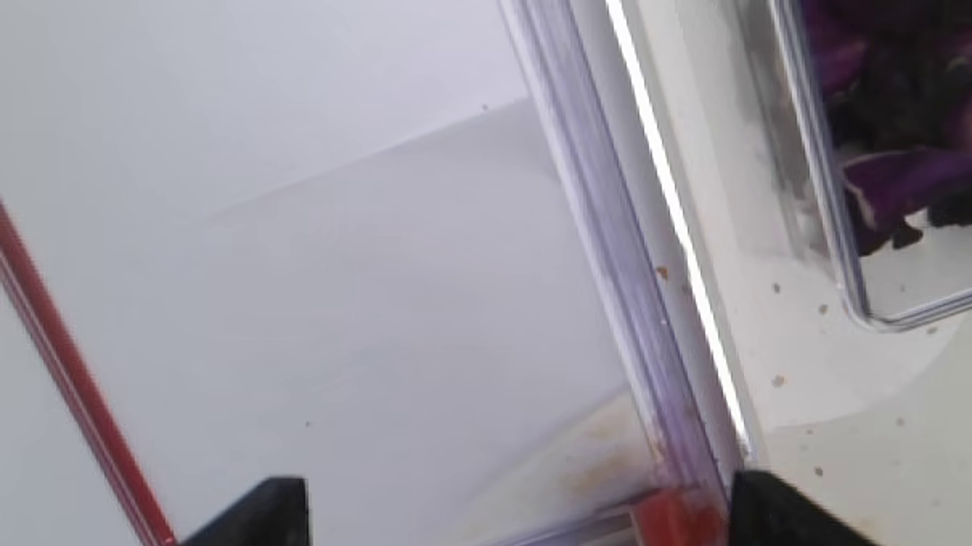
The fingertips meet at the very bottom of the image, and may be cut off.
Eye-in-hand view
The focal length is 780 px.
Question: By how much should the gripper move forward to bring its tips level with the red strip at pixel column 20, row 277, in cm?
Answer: 12.1 cm

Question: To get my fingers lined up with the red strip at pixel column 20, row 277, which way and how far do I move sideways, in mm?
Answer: Left by 144 mm

